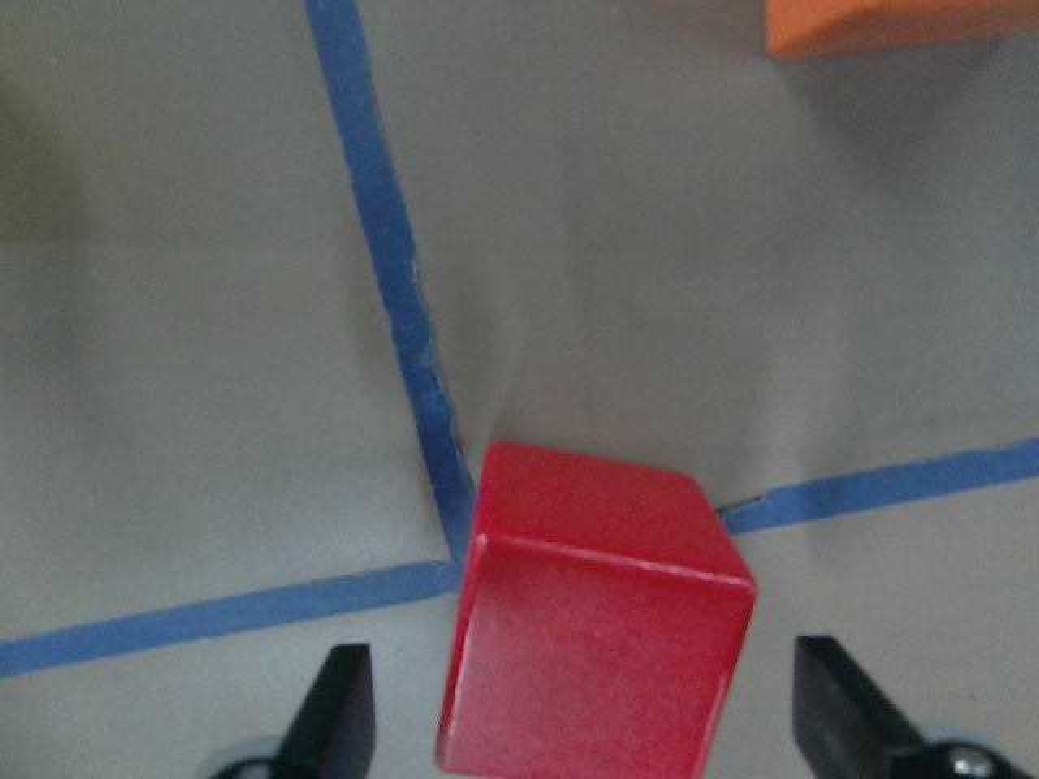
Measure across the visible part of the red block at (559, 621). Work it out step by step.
Physical size ~ 4.9 cm
Opposite edges: (459, 604), (739, 653)
Size in the image = sqrt((739 - 459)**2 + (653 - 604)**2) = 284 px
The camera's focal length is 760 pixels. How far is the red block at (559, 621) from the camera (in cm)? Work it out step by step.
Depth = focal length * physical size / size in the image = 760 * 4.9 / 284 = 13.1 cm
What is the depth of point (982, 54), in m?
0.149
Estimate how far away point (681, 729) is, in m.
0.135
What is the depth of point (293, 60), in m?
0.152
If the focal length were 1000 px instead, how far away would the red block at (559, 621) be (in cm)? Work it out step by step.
Depth = focal length * physical size / size in the image = 1000 * 4.9 / 284 = 17.3 cm
